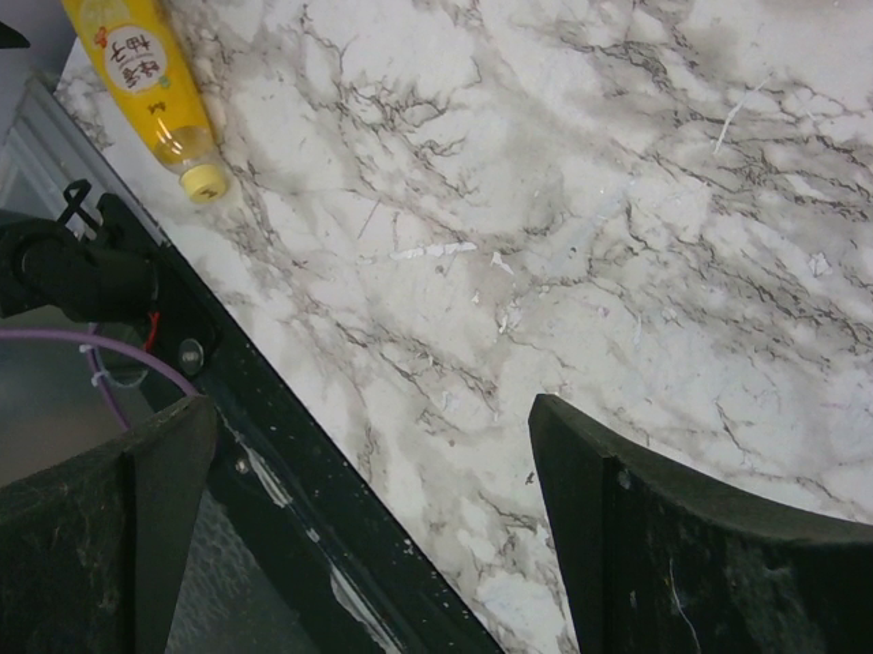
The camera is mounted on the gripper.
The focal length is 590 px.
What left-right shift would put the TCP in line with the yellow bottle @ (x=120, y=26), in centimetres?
left 19.6
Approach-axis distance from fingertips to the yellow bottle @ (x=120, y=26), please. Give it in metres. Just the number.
0.380
